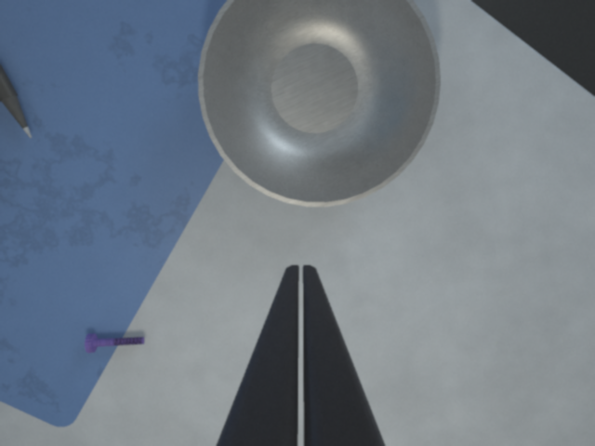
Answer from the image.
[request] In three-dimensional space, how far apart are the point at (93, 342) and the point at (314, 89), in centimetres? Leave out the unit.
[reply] 25.0
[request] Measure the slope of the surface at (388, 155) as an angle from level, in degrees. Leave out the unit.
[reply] 62
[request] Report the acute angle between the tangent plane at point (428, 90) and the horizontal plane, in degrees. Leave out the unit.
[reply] 70
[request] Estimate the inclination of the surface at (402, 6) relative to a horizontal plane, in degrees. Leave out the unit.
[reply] 71
